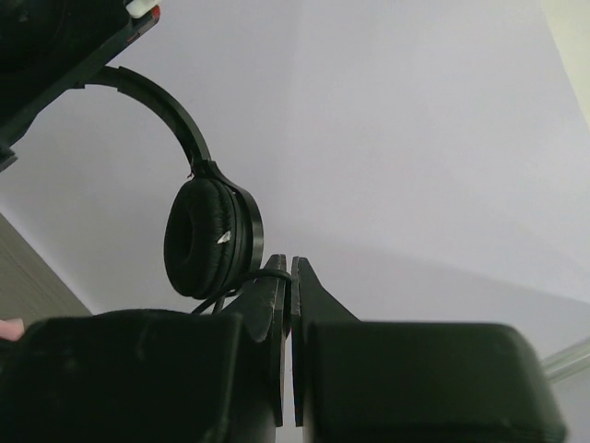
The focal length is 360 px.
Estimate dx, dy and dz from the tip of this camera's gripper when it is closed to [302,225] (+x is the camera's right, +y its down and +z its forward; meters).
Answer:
(0.014, -0.010, 0.508)

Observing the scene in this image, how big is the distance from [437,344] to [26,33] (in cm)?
15.2

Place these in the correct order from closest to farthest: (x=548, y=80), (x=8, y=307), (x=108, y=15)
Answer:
(x=108, y=15)
(x=8, y=307)
(x=548, y=80)

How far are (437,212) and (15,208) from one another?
754mm

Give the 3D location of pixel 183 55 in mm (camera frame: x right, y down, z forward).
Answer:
(-180, -264, 572)

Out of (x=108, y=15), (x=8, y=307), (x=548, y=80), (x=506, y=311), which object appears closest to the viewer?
(x=108, y=15)

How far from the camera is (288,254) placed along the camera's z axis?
671 mm

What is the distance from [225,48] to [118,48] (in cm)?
47.6

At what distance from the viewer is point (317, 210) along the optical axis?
65.0 centimetres

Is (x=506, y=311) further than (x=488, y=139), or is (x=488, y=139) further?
(x=506, y=311)

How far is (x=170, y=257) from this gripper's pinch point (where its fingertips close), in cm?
9.8

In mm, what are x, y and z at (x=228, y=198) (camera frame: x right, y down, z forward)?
(-37, -12, 198)

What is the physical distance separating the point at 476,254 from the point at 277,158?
0.417m

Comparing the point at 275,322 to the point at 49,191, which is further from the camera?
the point at 49,191

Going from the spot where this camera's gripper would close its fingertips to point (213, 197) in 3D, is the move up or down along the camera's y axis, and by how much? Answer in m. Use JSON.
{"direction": "up", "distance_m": 0.031}

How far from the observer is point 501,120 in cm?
61.5

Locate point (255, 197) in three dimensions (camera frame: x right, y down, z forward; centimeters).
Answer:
(-7.2, -4.2, 63.9)

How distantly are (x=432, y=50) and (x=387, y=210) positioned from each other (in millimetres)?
275

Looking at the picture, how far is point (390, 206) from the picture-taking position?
2.140 ft

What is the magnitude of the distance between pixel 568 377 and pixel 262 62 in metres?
0.850

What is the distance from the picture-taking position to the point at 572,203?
2.161 feet

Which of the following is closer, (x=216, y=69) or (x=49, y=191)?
(x=216, y=69)

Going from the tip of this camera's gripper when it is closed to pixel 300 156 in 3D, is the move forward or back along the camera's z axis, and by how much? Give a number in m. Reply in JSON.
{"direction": "forward", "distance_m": 0.473}

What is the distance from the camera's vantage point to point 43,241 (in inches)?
25.51

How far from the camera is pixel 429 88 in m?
0.598

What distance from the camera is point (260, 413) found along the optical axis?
63 millimetres

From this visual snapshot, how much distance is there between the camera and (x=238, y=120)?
603 mm
